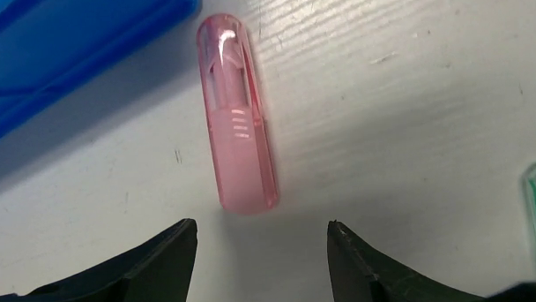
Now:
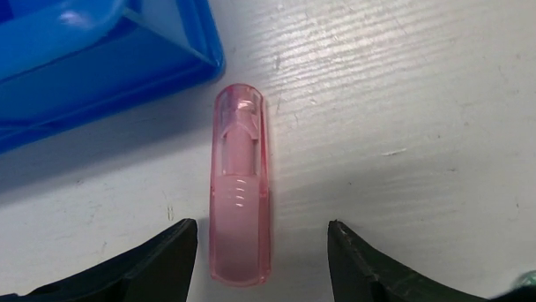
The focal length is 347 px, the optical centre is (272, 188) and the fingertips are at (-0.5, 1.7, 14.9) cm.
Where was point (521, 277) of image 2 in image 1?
[530, 168]
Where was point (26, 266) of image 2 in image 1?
[65, 224]
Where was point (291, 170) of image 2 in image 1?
[283, 95]
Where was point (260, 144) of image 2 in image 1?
[246, 72]
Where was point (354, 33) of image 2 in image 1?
out of view
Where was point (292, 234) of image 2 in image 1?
[294, 159]
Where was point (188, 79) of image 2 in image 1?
[167, 19]
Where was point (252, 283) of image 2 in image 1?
[261, 210]
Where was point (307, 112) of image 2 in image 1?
[289, 32]
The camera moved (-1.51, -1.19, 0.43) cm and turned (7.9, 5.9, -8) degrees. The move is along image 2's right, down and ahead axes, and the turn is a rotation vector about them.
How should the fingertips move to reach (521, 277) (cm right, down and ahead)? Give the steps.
Same point in image 1: (530, 168)
Lens distortion: small
Corrected for the turn = (530, 168) rotated by (-7.9, -5.9, 8) degrees = (477, 247)
Shift in x = 477 - 521 = -44 px
Pixels from centre = 477 - 272 = 205 px
Depth = (focal length * move right - pixels from centre * move ahead) / shift = (347 * (-1.51) - 205 * 0.43) / (-44) = (-523.97 - 88.15) / (-44) = -612.12 / (-44) = 13.9 cm
Right of the camera = (x - centre x) * depth / focal length = (521 - 272) * 13.9 / 347 = 10.0 cm
Down from the camera = (y - centre y) * depth / focal length = (277 - 188) * 13.9 / 347 = 3.6 cm
Offset = (right, down, depth) - fingertips = (10.0, 3.6, 13.9) - (-0.5, 1.7, 14.9) = (10.5, 1.9, -1.0) cm
Between the fingers? no
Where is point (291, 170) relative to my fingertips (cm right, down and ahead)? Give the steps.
Same point in image 1: (283, 95)
Lens distortion: small
Corrected for the turn = (283, 95) rotated by (-7.9, -5.9, 8) degrees = (257, 145)
Shift in x = 257 - 291 = -34 px
Pixels from centre = 257 - 272 = -15 px
Depth = (focal length * move right - pixels from centre * move ahead) / shift = (347 * (-1.51) - (-15) * 0.43) / (-34) = (-523.97 - (-6.45)) / (-34) = -517.52 / (-34) = 15.2 cm
Right of the camera = (x - centre x) * depth / focal length = (291 - 272) * 15.2 / 347 = 0.8 cm
Down from the camera = (y - centre y) * depth / focal length = (170 - 188) * 15.2 / 347 = -0.8 cm
Offset = (right, down, depth) - fingertips = (0.8, -0.8, 15.2) - (-0.5, 1.7, 14.9) = (1.3, -2.5, 0.3) cm
Between the fingers? no
